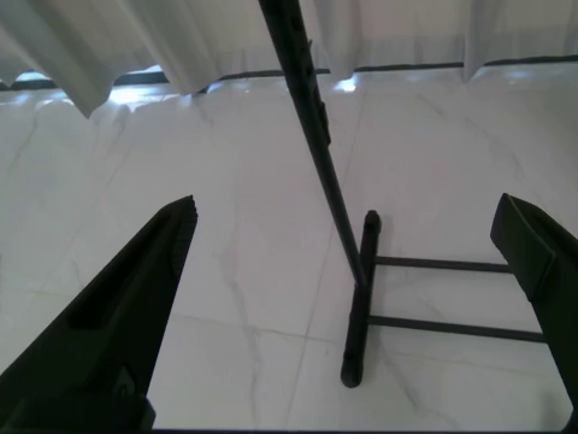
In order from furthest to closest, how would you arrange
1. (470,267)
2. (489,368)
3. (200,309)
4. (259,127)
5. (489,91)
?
1. (259,127)
2. (489,91)
3. (200,309)
4. (470,267)
5. (489,368)

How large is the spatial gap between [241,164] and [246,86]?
37.9cm

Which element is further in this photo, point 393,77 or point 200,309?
point 393,77

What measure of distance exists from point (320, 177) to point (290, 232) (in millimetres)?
476

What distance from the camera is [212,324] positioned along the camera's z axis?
937mm

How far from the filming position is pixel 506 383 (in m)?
0.699

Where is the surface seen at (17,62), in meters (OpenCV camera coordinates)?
(-1.076, -0.617, 1.628)

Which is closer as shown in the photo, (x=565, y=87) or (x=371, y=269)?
(x=371, y=269)

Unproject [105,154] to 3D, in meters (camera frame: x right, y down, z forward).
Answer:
(-0.634, -0.216, 1.407)

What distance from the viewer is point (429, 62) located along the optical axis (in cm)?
121.2

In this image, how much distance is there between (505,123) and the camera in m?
1.036

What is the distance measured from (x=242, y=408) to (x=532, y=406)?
55.1 cm

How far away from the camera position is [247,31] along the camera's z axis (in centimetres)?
134.5

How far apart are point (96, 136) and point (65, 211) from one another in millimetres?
331

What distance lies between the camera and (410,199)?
984mm

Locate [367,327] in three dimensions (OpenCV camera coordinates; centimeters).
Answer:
(17.2, 23.7, 83.3)

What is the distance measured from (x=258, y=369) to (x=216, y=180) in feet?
1.933

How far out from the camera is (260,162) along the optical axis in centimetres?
120.3

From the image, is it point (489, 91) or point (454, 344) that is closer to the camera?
point (454, 344)

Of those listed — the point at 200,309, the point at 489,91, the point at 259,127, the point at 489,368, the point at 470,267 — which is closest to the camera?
the point at 489,368

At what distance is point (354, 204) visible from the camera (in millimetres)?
1020

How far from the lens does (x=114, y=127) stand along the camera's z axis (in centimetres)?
148.5

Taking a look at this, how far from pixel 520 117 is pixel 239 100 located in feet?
2.950
